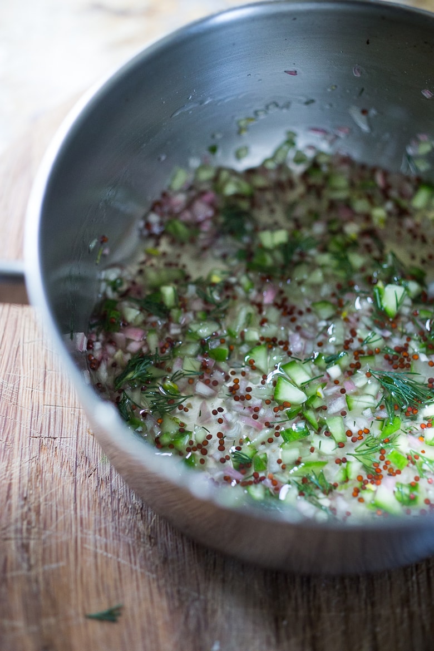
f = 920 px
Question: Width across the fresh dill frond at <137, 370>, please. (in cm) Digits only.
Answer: 0.9

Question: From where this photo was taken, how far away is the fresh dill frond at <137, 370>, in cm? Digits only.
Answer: 29.4

